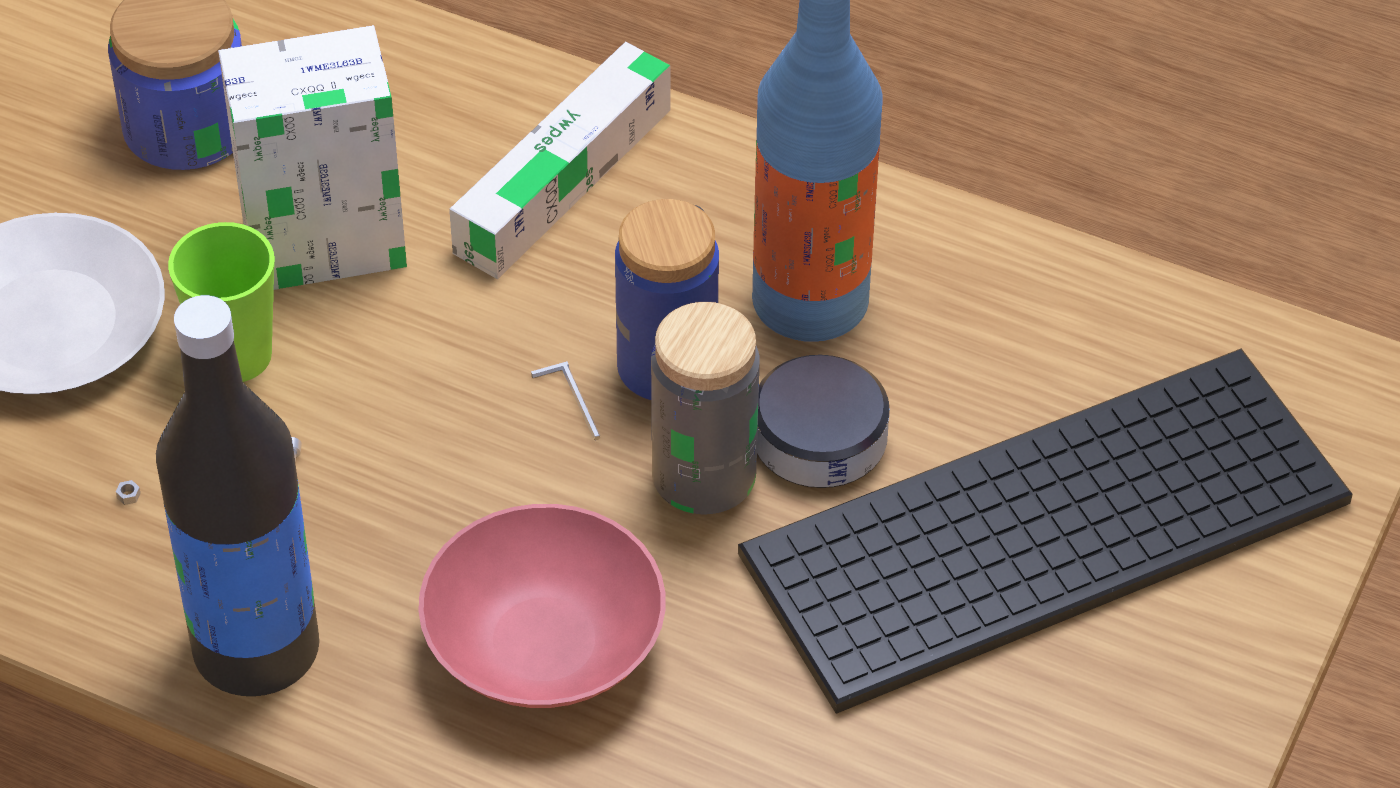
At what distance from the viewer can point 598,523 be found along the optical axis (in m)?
2.07

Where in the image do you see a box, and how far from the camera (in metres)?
[317, 154], 2.149 metres

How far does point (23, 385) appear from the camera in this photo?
2161 millimetres

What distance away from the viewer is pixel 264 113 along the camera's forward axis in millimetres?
2115

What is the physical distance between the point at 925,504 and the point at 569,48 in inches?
52.72

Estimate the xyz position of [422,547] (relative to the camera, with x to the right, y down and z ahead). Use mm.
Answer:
(-170, 94, 2106)

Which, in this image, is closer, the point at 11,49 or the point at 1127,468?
the point at 1127,468

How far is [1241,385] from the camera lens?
2.17 meters

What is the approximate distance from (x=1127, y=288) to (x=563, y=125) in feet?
1.26

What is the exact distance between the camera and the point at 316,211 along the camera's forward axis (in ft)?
7.18

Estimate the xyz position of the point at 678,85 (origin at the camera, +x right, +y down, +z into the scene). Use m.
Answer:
(-0.021, -0.298, 3.326)

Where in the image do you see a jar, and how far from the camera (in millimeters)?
(172, 79), 2236 millimeters

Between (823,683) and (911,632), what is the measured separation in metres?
0.06

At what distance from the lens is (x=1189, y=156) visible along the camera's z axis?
3.27 meters

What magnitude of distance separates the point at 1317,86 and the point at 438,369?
4.585 ft

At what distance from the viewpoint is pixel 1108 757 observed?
6.602ft

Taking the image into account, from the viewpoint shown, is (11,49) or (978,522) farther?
(11,49)

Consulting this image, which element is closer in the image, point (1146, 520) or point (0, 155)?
point (1146, 520)

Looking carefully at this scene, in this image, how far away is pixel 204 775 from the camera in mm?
2826
